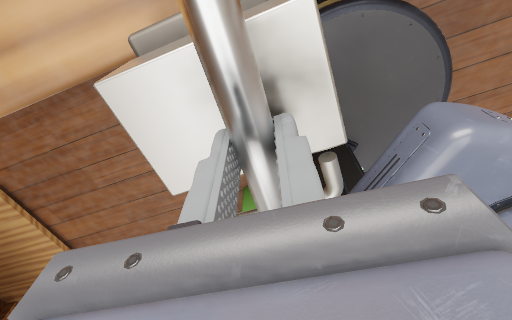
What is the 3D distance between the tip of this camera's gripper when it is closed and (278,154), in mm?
43

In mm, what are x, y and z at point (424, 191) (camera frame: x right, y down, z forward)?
(38, 7, 61)

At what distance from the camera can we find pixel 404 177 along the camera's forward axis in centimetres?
29.9

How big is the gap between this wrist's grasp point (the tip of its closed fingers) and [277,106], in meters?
0.022

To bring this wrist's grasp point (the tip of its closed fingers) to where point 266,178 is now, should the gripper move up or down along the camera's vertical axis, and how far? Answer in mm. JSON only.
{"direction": "down", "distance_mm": 23}

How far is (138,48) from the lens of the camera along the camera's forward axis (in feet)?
0.639

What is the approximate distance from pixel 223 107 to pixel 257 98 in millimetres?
16

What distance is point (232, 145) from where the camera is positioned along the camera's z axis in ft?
0.470

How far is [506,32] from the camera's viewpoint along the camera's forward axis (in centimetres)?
94.6

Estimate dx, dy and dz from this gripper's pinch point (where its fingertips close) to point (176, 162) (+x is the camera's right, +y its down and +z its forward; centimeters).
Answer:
(-5.4, 1.5, 2.7)

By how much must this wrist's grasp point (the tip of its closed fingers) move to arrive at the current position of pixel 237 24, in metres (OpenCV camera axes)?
(-0.008, -0.039, -0.050)

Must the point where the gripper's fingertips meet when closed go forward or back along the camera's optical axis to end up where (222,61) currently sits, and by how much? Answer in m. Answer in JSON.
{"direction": "back", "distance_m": 0.046}

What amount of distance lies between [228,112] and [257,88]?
0.056 feet

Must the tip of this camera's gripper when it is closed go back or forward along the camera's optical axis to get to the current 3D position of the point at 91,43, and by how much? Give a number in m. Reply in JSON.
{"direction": "forward", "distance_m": 0.089}

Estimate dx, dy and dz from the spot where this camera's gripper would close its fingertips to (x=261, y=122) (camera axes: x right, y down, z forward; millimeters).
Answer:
(2, -4, -28)

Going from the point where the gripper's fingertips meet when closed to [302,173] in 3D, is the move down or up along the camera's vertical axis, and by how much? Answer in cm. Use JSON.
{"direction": "down", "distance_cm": 1.8}

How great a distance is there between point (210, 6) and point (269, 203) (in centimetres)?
10.0

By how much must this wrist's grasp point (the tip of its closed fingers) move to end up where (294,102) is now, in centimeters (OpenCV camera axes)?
(2.2, -2.0, 0.3)

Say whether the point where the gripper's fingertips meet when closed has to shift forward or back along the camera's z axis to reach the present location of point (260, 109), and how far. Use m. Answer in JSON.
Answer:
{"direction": "back", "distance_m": 0.031}

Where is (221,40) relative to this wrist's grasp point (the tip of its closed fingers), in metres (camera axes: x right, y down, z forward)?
(-0.014, -0.033, -0.050)
